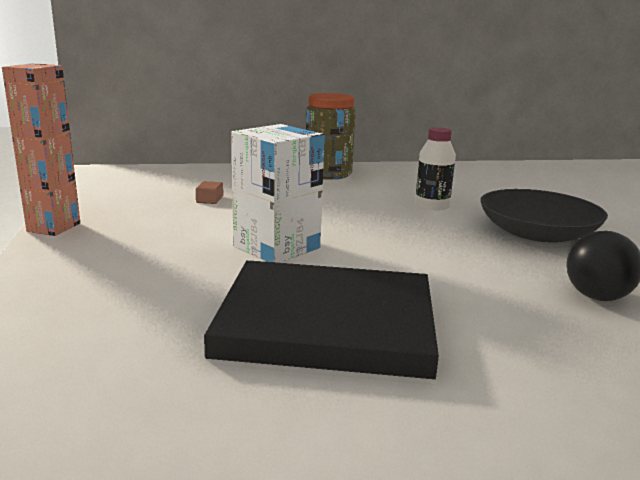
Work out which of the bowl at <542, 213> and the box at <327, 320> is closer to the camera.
It looks like the box is nearer.

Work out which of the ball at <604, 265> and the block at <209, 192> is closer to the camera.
It looks like the ball is nearer.

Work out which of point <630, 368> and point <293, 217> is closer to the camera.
It looks like point <630, 368> is nearer.

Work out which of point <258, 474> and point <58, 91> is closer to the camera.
It looks like point <258, 474> is nearer.

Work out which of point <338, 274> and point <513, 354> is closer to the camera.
It looks like point <513, 354> is nearer.

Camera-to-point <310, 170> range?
Roughly 63.6 centimetres from the viewpoint.

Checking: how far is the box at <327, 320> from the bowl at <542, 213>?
Roughly 43.4 centimetres.

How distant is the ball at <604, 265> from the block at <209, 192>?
Roughly 48.8 centimetres in a straight line.

